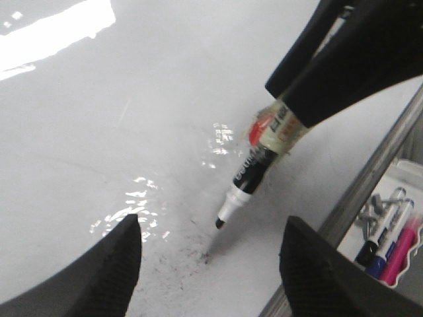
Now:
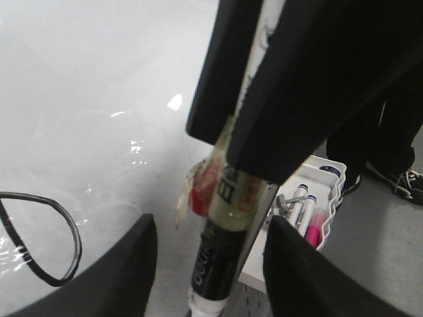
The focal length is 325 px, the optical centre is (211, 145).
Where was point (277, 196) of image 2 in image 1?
[373, 195]
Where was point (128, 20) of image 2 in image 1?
[266, 25]
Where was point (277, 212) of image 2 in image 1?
[372, 210]
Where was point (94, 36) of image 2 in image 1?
[242, 38]
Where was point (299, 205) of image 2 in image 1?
[395, 206]
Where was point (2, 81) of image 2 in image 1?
[186, 68]
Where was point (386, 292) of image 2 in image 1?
out of view
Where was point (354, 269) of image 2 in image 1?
out of view
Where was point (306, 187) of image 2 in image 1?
[404, 191]
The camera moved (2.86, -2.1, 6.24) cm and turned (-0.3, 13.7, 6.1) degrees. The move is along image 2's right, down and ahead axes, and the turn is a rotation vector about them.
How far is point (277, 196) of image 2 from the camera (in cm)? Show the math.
Same point in image 1: (373, 195)
Lens distortion: small
Corrected for the turn = (373, 195) rotated by (0.3, -13.7, -6.1) degrees = (289, 177)
Disparity in y = 177 - 196 = -19 px
Pixels from centre = 177 - 145 = 32 px
Depth = (focal length * move down - pixels from centre * move ahead) / disparity = (325 * (-2.1) - 32 * 6.24) / (-19) = (-682.5 - 199.68) / (-19) = -882.18 / (-19) = 46.4 cm
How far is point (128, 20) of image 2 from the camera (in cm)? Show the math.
Same point in image 1: (266, 25)
Lens distortion: small
Corrected for the turn = (266, 25) rotated by (0.3, -13.7, -6.1) degrees = (175, 23)
Disparity in x = 175 - 128 = 47 px
Pixels from centre = 175 - 211 = -36 px
Depth = (focal length * move right - pixels from centre * move ahead) / disparity = (325 * 2.86 - (-36) * 6.24) / 47 = (929.5 - (-224.64)) / 47 = 1154.14 / 47 = 24.6 cm
